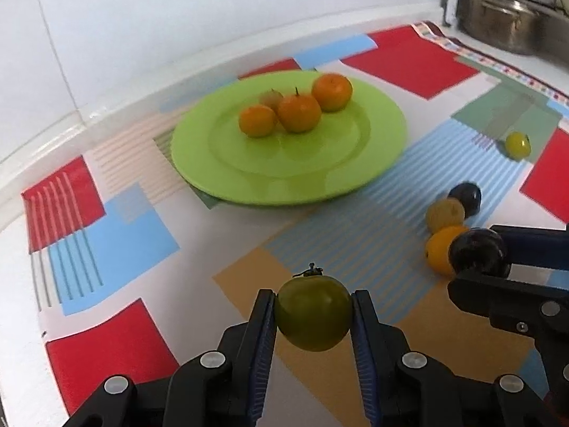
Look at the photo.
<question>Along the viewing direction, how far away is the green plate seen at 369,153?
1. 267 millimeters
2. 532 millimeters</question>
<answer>1</answer>
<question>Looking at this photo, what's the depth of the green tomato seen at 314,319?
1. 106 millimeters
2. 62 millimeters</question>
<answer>1</answer>
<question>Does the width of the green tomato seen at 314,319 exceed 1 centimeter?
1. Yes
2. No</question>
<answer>1</answer>
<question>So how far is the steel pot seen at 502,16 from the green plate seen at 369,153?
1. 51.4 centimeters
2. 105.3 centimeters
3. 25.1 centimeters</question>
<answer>1</answer>
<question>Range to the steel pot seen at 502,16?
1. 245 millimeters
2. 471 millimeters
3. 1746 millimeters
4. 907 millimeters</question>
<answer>2</answer>
